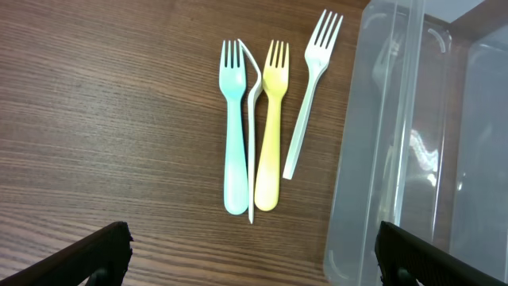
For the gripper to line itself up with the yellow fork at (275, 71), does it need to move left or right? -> Right
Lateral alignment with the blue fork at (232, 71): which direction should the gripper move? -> Left
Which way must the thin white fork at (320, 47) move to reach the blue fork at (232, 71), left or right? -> Left
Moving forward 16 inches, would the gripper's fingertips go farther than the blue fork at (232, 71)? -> Yep
